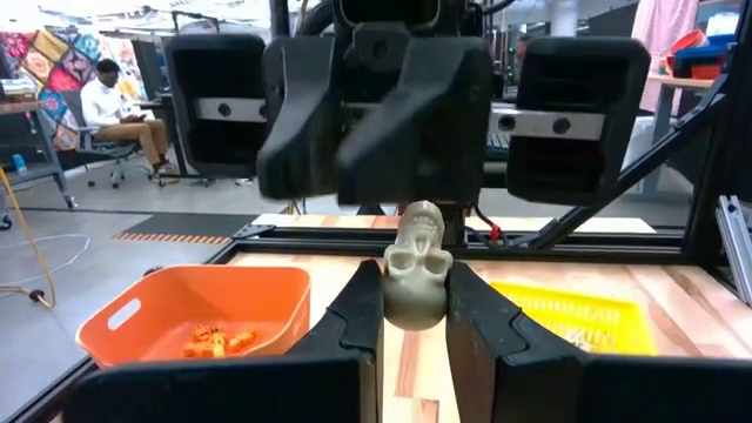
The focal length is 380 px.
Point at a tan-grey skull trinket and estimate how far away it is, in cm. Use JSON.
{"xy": [416, 277], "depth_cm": 9.7}
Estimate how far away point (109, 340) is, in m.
0.377
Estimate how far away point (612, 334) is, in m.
0.390
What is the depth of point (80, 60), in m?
4.490
